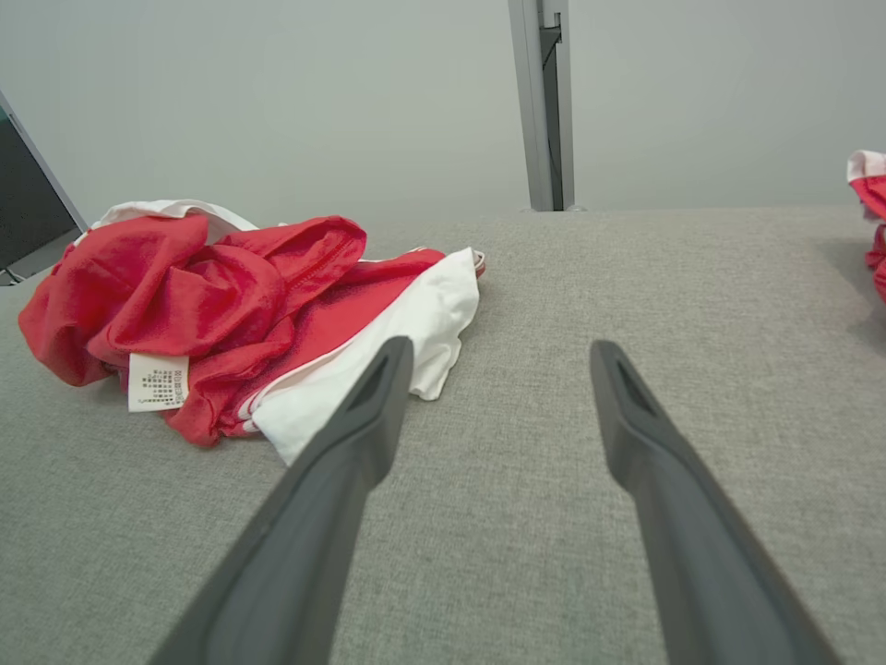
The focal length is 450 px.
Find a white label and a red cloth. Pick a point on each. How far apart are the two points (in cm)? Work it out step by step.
White label: pixel (158, 372), depth ≈ 21.8 cm
Red cloth: pixel (247, 303), depth ≈ 23.8 cm
Difference across the image ≈ 4.9 cm
Depth difference = 23.8 − 21.8 = 2.0 cm
Straight-line distance = √(difference across the image² + depth difference²) = √(4.9² + 2.0²) = 5.3 cm
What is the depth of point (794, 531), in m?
0.151
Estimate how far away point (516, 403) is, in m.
0.212
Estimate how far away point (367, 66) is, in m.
0.638
